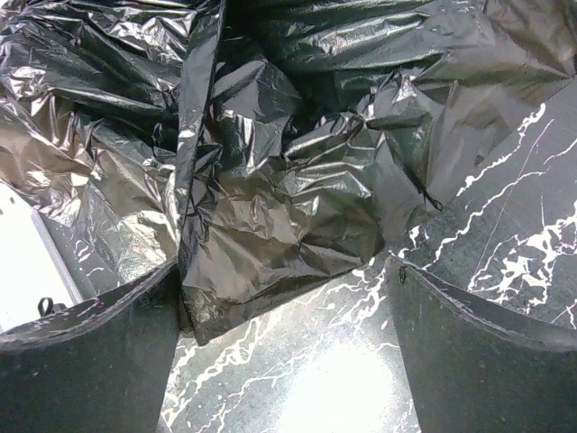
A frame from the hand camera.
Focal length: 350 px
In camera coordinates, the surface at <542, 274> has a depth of 13 inches.
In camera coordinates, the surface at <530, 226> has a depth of 14 inches.
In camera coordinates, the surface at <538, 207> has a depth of 14 inches.
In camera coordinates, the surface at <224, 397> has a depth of 17 inches.
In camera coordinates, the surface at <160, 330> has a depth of 5 inches.
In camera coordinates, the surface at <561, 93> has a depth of 14 inches.
